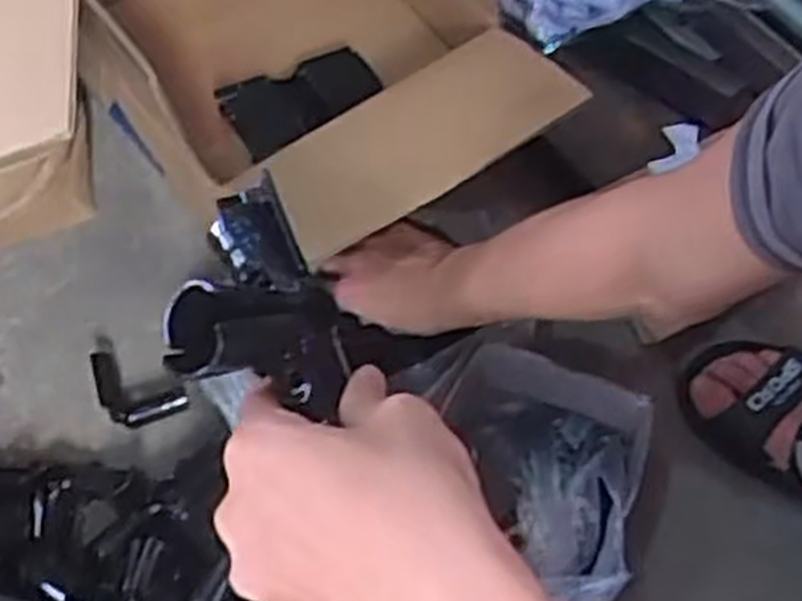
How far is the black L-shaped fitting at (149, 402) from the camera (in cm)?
88.8
